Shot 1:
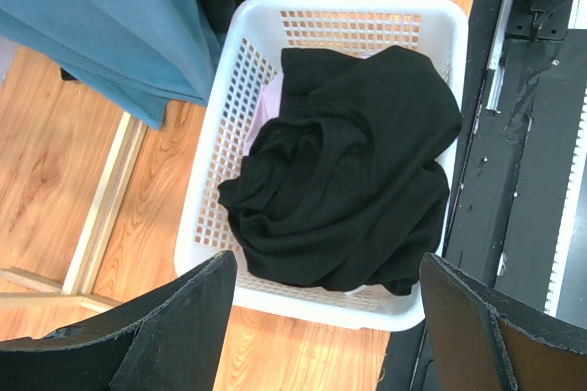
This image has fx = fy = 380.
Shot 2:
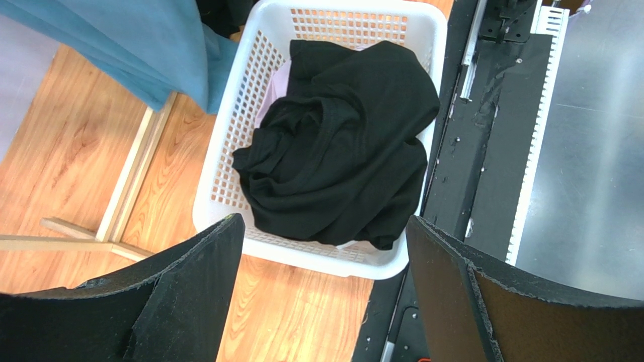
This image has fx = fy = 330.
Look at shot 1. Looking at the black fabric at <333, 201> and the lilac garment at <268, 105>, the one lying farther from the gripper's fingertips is the lilac garment.
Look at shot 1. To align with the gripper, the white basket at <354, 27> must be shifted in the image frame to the left.
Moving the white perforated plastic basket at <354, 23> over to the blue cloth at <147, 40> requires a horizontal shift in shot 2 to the left.
